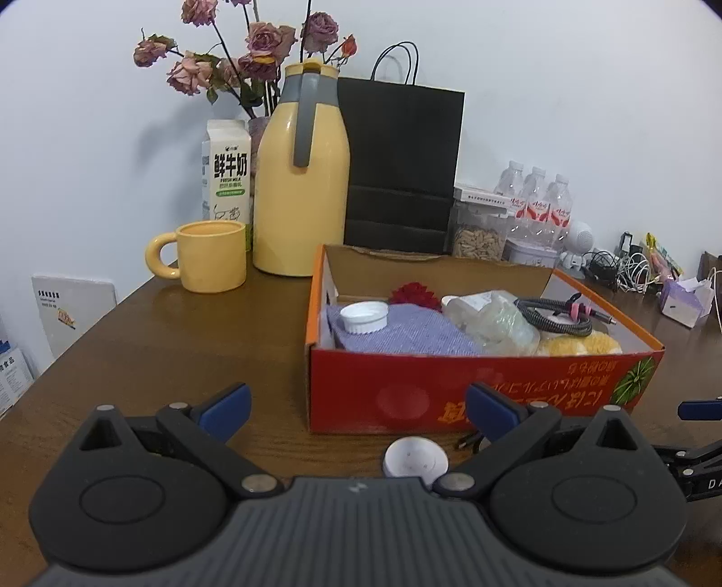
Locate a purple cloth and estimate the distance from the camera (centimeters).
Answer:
(405, 332), 26.8 centimeters

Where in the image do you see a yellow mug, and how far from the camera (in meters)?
(210, 257), 0.384 meters

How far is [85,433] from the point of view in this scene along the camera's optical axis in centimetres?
6.4

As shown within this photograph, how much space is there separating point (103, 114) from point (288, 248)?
67.8 cm

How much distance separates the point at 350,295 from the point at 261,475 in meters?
0.356

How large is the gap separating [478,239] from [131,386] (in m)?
0.576

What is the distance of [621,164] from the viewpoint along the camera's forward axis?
24.66 inches

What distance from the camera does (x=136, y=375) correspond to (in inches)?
9.42

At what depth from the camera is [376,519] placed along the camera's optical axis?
49 millimetres

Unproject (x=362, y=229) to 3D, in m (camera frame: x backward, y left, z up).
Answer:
(-0.595, -0.006, 0.129)

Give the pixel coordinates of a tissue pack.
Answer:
(686, 300)

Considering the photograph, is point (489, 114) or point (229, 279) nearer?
point (229, 279)

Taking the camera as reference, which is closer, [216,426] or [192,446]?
[192,446]

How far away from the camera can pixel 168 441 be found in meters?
0.079

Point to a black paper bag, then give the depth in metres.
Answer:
[402, 166], 0.556 metres

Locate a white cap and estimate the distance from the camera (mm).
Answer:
[365, 316], 276 mm

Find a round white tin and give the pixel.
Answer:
(414,455)

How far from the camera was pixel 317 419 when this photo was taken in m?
0.207

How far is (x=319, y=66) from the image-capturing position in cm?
36.2

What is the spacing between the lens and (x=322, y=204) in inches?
17.67

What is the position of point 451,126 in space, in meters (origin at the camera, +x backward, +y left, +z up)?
(-0.517, -0.161, 0.305)

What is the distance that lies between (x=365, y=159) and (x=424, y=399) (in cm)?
47.1

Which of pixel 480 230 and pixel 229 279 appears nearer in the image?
pixel 229 279
